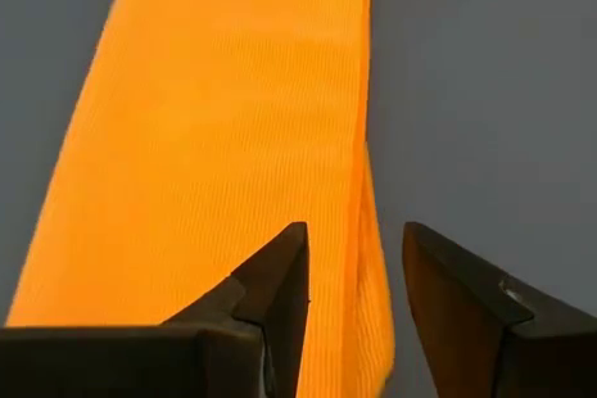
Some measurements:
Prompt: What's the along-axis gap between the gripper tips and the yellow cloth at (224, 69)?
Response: 13.3 centimeters

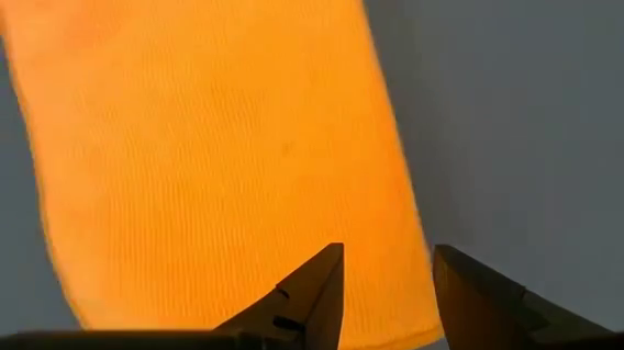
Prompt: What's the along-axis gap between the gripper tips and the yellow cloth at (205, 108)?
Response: 5.8 centimeters

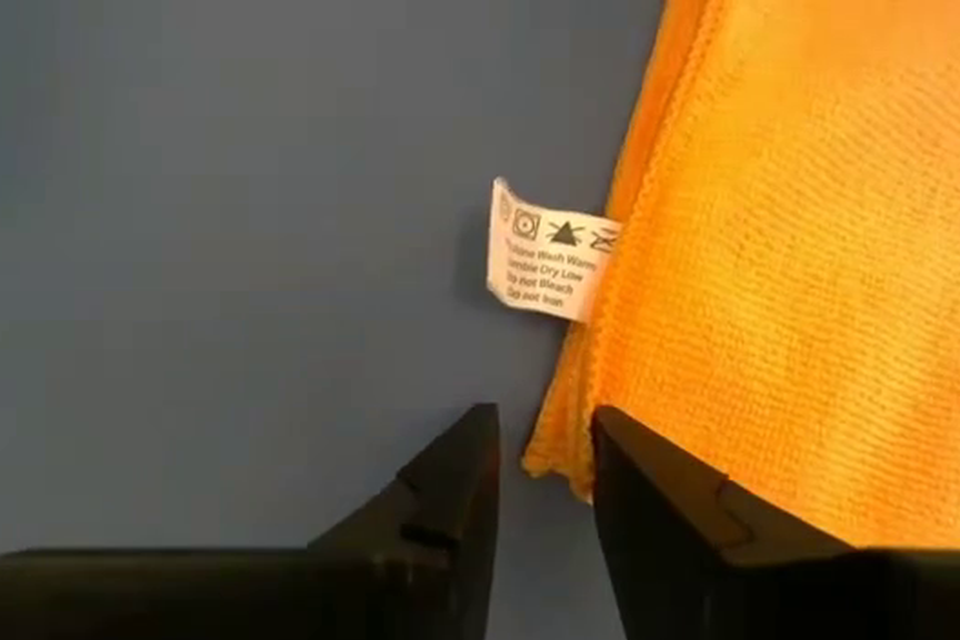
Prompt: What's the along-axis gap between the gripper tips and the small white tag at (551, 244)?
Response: 2.1 centimeters

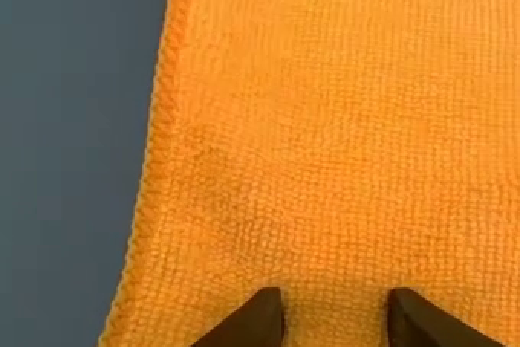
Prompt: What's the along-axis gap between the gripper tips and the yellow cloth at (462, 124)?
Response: 2.0 centimeters

